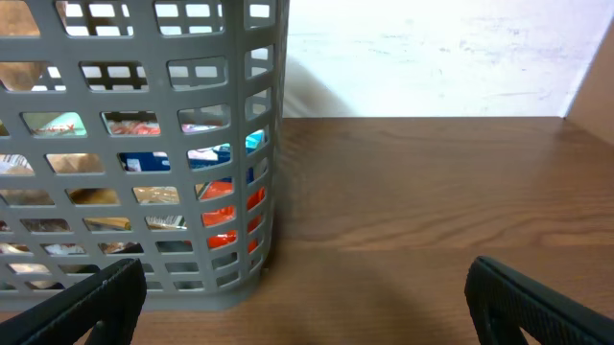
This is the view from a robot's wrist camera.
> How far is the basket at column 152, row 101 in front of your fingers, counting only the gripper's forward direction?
6.5 cm
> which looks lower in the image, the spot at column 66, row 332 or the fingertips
the spot at column 66, row 332
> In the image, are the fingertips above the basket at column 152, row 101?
no
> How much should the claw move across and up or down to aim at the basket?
6.7 cm left, then 4.3 cm up
